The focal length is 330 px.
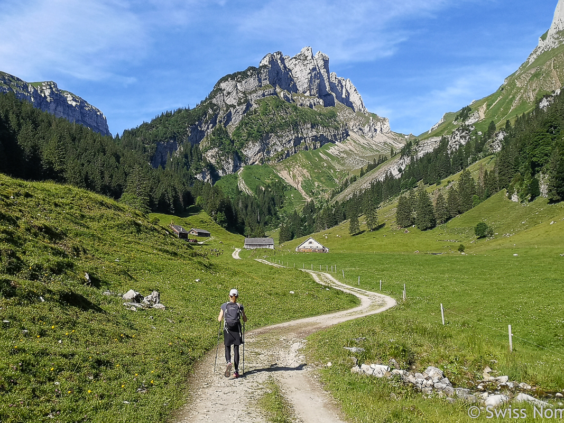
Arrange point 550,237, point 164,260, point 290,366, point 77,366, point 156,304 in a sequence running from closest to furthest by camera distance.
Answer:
point 77,366 → point 290,366 → point 156,304 → point 164,260 → point 550,237

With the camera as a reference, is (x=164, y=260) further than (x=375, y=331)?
Yes

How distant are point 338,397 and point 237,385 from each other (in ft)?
12.7

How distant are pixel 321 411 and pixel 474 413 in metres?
5.48

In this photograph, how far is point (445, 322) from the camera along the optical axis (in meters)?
27.0

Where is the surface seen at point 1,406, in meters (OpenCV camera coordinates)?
(-6.99, 4.88, 8.38)

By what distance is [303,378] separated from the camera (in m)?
14.0

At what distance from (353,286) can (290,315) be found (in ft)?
89.0

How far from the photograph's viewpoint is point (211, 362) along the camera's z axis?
15428 millimetres

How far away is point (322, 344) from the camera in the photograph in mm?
18953

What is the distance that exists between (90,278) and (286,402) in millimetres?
17817

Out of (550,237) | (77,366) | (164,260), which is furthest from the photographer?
(550,237)

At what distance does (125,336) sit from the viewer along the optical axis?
16175 millimetres

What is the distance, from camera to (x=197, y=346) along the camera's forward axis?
57.1 ft

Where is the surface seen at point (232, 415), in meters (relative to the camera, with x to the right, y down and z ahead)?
(-1.51, 6.28, 10.20)

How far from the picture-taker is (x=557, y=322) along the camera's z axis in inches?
908

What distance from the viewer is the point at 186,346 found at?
16.7 m

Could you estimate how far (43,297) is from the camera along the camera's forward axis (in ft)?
52.8

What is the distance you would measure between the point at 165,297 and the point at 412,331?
18.3m

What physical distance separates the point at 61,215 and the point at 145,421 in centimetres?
3296

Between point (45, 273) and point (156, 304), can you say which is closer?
point (45, 273)

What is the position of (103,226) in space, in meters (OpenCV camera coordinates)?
(-21.11, 1.75, 39.63)

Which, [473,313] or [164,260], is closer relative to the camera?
[473,313]
